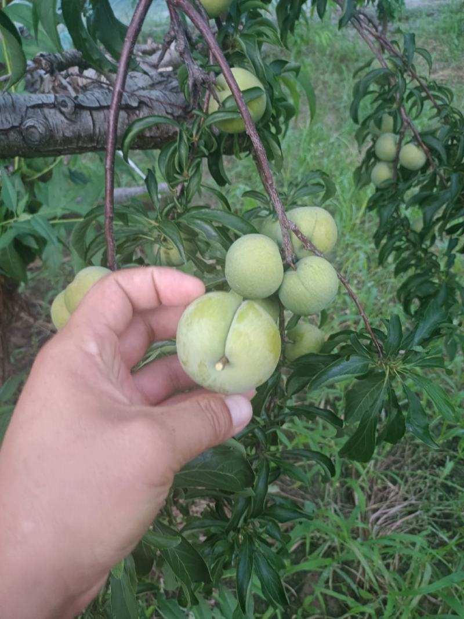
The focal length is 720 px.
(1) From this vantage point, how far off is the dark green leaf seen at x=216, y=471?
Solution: approx. 0.422 m
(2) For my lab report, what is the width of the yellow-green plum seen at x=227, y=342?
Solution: approx. 0.049 m
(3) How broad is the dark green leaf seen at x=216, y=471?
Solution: approx. 0.025 m
